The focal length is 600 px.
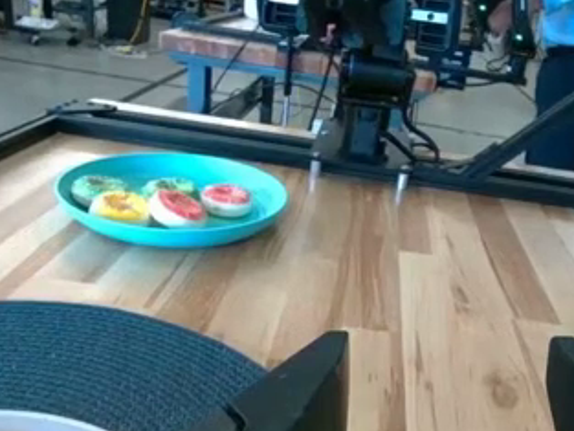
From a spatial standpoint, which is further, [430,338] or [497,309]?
[497,309]

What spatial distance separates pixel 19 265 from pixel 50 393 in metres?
0.17

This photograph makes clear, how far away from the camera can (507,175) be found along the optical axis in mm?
771

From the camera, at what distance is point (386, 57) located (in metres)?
0.69

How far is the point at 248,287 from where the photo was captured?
477 millimetres

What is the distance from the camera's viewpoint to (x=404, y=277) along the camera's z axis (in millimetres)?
513

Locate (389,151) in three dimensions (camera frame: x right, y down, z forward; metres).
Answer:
(0.137, -0.085, 0.783)

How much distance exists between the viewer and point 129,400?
34.3cm

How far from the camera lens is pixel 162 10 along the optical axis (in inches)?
200.86

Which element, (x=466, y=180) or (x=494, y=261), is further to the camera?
(x=466, y=180)

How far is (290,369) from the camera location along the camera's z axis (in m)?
0.09

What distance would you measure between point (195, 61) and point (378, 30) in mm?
1341

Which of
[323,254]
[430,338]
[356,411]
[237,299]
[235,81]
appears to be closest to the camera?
[356,411]

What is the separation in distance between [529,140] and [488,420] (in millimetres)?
469

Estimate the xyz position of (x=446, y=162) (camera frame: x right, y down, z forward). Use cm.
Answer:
(21.6, -7.3, 78.9)

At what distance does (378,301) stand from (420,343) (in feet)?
0.21

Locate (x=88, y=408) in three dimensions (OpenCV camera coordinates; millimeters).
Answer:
(-104, 103, 336)

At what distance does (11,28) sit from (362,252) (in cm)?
548.6

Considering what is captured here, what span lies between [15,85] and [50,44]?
1.31 metres

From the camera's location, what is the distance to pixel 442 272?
52.7cm

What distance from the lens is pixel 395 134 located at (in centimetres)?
79.9

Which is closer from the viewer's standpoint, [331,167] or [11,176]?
[11,176]

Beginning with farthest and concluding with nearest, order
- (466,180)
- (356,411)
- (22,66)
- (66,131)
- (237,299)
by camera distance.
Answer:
(22,66) > (66,131) > (466,180) > (237,299) > (356,411)
